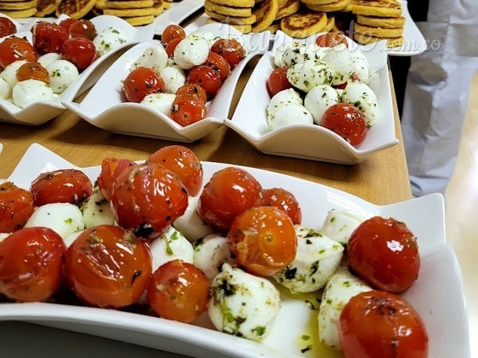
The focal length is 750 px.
Query: Depth comparison between the spot at 133,123 and the roasted cherry tomato @ 108,266: which is farther?
[1] the spot at 133,123
[2] the roasted cherry tomato @ 108,266
Result: [1]
Query: Depth comparison between the spot at 392,156 and the mozzarella ball @ 242,303: which is farther?
[1] the spot at 392,156
[2] the mozzarella ball @ 242,303
Result: [1]
Query: Depth comparison between the spot at 320,242 and the spot at 22,114: which is farther?
[1] the spot at 320,242
[2] the spot at 22,114
Result: [2]
Query: The mozzarella ball @ 242,303 is how far from the roasted cherry tomato @ 108,266?
[1] 2.6 cm
[2] 0.8 cm
[3] 1.4 cm
[4] 4.9 cm
Result: [4]
Query: Quick check: how far is the spot at 133,123 from the spot at 320,242?
[1] 24.0 cm
[2] 14.5 cm
[3] 39.8 cm
Result: [2]
